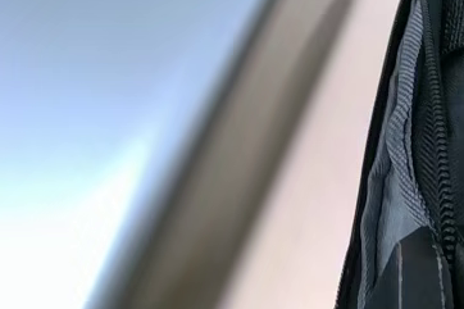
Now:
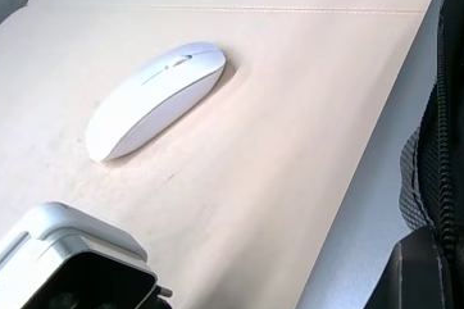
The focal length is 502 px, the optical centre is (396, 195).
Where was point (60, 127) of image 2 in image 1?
out of view
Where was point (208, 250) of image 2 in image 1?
out of view
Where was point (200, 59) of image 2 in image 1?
out of view
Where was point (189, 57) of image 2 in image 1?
out of view
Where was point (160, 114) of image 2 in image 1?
out of view
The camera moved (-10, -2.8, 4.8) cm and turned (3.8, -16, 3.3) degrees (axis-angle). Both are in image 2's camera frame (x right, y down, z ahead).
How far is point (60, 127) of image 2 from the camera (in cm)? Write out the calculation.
In image 1: out of view, so can't triangulate
Estimated depth: about 37.3 cm
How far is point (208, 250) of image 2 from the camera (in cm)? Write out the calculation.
In image 1: out of view, so can't triangulate
Estimated depth: about 25.1 cm
